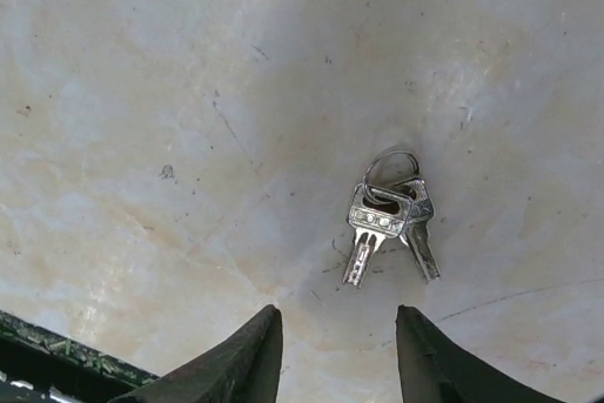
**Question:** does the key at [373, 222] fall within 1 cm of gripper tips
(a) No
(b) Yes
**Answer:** a

